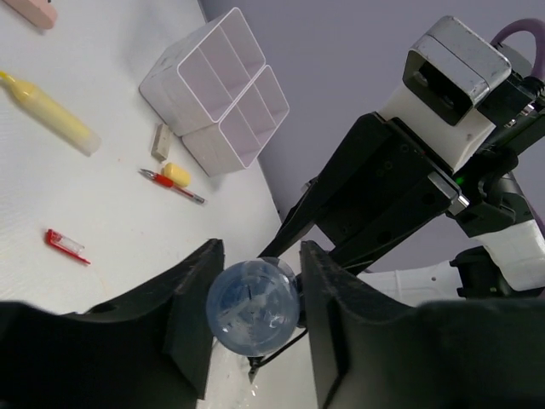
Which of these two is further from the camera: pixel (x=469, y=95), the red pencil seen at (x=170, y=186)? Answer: red pencil seen at (x=170, y=186)
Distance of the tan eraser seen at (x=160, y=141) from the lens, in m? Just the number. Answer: 0.460
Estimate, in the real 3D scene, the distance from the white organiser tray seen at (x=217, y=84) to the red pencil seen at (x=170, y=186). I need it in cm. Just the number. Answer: 16.2
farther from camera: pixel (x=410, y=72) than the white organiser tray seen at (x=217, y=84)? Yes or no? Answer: no
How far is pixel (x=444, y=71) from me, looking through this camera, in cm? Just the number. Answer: 15.6
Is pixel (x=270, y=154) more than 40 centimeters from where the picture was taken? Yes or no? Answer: yes
